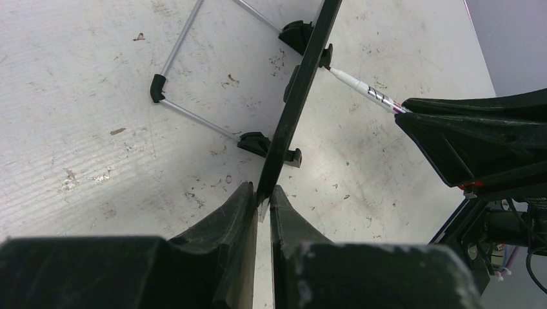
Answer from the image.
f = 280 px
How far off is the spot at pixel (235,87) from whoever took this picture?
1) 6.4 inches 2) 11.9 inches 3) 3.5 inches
2) 11.9 inches
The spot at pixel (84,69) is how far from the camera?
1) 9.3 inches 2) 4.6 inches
1) 9.3 inches
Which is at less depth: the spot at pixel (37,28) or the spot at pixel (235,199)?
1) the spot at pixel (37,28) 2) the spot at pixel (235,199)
2) the spot at pixel (235,199)
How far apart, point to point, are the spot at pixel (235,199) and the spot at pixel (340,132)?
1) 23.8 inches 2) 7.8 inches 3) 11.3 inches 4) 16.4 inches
3) 11.3 inches
